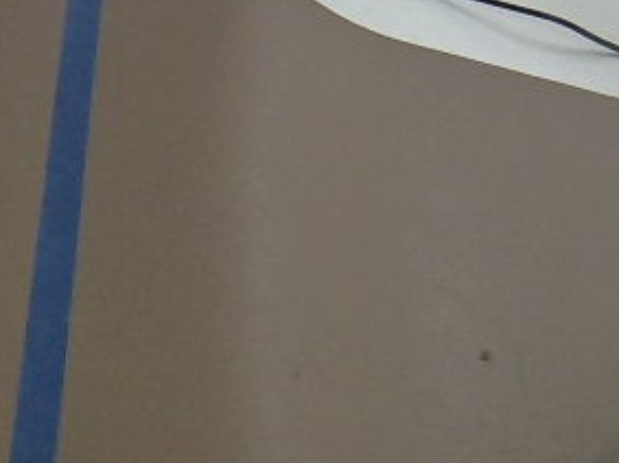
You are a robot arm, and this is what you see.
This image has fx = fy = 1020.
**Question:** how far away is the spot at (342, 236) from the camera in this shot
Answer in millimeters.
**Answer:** 288 millimeters

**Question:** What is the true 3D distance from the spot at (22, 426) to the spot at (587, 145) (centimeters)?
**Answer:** 21.9 centimeters

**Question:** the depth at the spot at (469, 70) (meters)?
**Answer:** 0.353 meters

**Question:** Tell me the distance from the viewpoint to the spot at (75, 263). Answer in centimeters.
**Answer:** 24.8 centimeters

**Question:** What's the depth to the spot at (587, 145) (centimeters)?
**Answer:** 35.5 centimeters

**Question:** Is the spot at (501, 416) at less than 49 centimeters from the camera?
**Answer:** Yes

